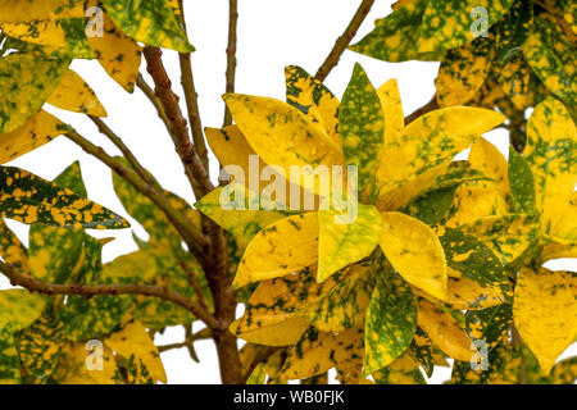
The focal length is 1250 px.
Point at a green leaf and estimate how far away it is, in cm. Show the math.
Pixel: (362, 128)
Endpoints: (357, 64), (371, 196)
Size in pixels = sqrt((371 - 357)**2 + (196 - 64)**2) = 133 px
True size ~ 10.6 cm
Depth = focal length * true size / size in pixels = 1250 * 10.6 / 133 = 99.6 cm
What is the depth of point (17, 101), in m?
1.03
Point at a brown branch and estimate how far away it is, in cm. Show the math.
Pixel: (177, 123)
Endpoints: (148, 46), (204, 195)
Size in pixels = sqrt((204 - 148)**2 + (195 - 46)**2) = 159 px
True size ~ 13.7 cm
Depth = focal length * true size / size in pixels = 1250 * 13.7 / 159 = 107.7 cm
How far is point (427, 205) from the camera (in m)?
1.02
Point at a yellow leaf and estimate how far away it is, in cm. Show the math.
Pixel: (282, 135)
Endpoints: (225, 98), (341, 164)
Size in pixels = sqrt((341 - 225)**2 + (164 - 98)**2) = 133 px
True size ~ 10.8 cm
Depth = focal length * true size / size in pixels = 1250 * 10.8 / 133 = 101.5 cm
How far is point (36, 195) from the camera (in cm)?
107.7
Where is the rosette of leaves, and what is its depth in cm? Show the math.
Pixel: (389, 242)
Endpoints: (237, 96), (491, 345)
Size in pixels = sqrt((491 - 237)**2 + (345 - 96)**2) = 356 px
True size ~ 29.0 cm
Depth = focal length * true size / size in pixels = 1250 * 29.0 / 356 = 101.8 cm
